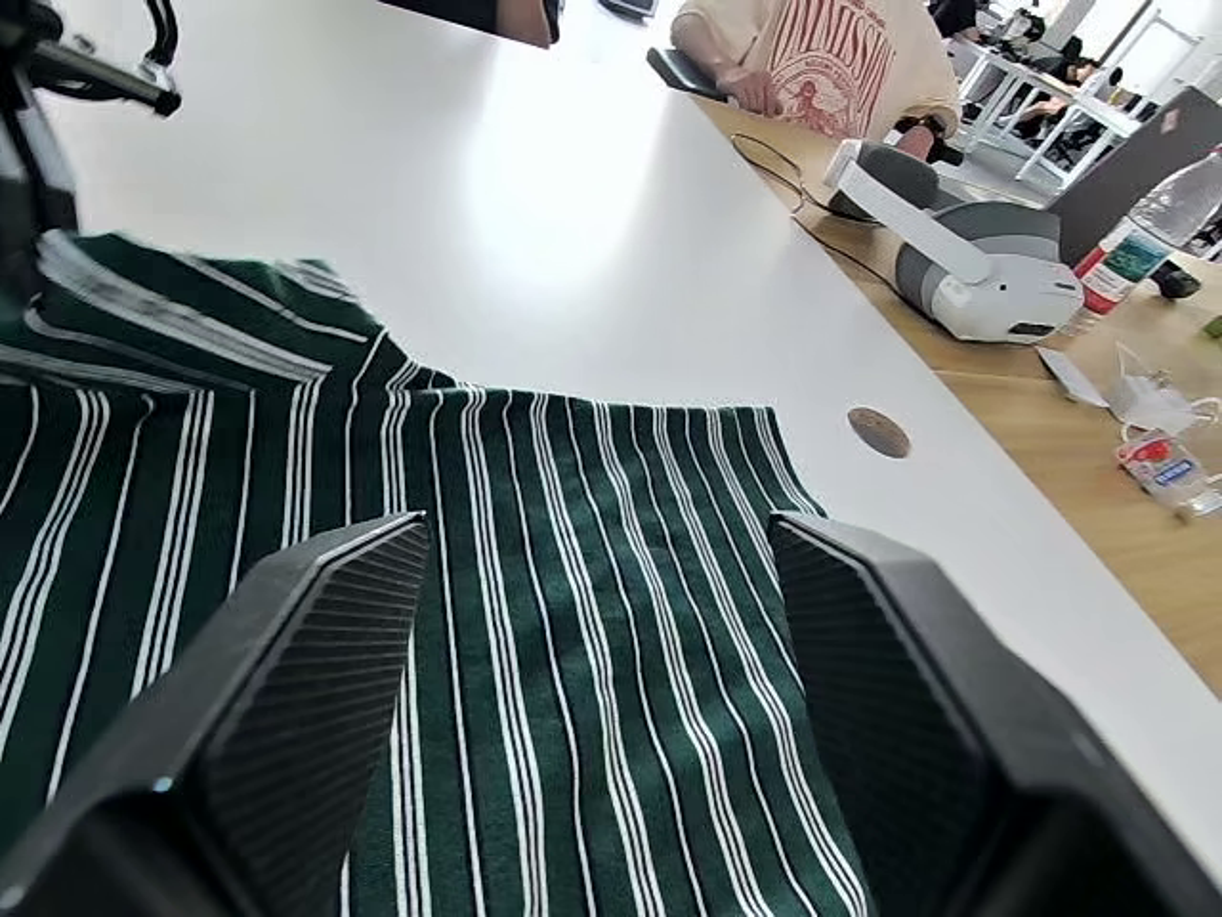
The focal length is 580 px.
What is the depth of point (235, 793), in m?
0.055
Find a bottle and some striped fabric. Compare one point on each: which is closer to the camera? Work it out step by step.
Bottle: at (1159, 224), depth ≈ 59.7 cm
Striped fabric: at (600, 749), depth ≈ 20.0 cm
Comparison: 20.0 < 59.7
Answer: striped fabric
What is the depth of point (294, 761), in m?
0.063
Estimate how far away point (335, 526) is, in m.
0.216
